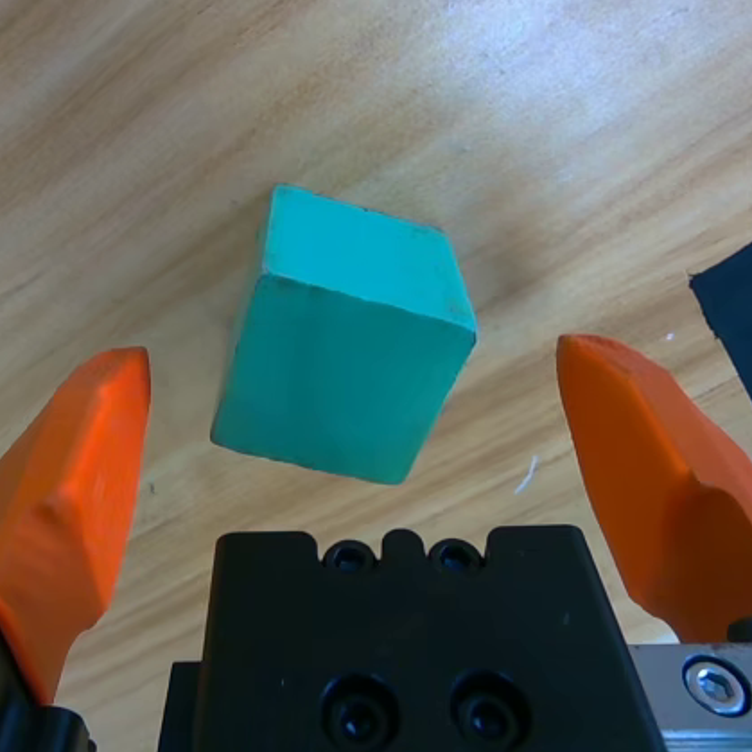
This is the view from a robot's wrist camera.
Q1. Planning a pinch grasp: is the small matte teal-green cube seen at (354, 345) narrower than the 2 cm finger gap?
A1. No

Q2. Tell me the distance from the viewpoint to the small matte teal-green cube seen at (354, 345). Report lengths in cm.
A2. ~12.4 cm

